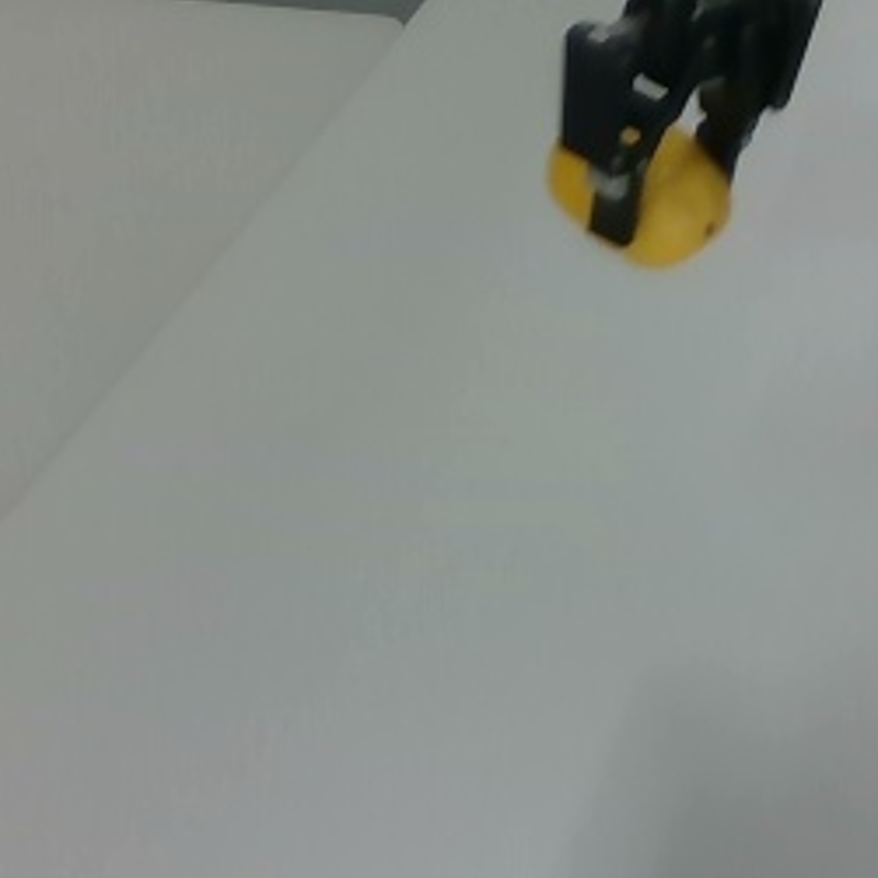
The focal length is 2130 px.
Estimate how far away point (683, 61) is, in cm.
88.7
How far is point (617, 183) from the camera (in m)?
0.914
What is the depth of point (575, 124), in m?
0.896
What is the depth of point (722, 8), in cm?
89.2
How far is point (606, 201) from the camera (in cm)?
92.0
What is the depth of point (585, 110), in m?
0.882
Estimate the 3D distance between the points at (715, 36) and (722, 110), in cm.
7.2
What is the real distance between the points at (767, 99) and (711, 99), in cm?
2.5
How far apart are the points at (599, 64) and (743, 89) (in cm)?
9.3
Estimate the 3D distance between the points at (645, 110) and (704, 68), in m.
0.030
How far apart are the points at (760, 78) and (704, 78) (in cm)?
3.3
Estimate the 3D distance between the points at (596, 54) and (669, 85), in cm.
4.4
